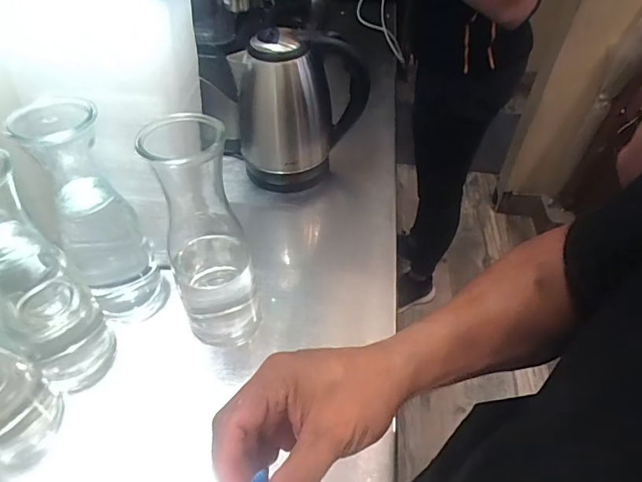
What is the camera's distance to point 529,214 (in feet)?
6.013

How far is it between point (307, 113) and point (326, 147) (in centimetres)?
7.5

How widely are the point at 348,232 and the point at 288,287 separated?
15.4 cm

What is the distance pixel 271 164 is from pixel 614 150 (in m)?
1.177

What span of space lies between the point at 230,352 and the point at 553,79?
135.6 cm

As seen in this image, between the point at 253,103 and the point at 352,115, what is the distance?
0.651 feet

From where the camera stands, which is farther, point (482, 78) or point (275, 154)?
point (482, 78)

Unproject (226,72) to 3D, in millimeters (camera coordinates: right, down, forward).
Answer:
(-146, -260, 689)

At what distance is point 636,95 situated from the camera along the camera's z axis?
1.366 m

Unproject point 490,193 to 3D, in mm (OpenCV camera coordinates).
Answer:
(704, -198, 1860)

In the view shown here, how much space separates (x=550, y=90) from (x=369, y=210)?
1.003m

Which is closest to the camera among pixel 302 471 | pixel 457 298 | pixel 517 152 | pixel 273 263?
pixel 302 471

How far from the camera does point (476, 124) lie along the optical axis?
108.2 cm

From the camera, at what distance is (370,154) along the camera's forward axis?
0.838 metres

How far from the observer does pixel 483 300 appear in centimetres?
32.8

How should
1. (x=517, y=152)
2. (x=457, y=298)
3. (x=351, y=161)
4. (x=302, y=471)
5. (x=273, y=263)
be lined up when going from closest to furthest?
1. (x=302, y=471)
2. (x=457, y=298)
3. (x=273, y=263)
4. (x=351, y=161)
5. (x=517, y=152)

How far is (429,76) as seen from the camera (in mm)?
949

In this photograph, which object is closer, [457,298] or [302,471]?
[302,471]

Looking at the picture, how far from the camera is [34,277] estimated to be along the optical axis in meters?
0.443

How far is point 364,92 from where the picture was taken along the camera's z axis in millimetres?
766

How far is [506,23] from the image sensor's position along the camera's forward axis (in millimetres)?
813

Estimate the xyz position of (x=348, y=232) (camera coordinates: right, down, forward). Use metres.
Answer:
(0.044, -0.013, 0.724)

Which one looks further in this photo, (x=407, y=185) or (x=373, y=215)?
(x=407, y=185)
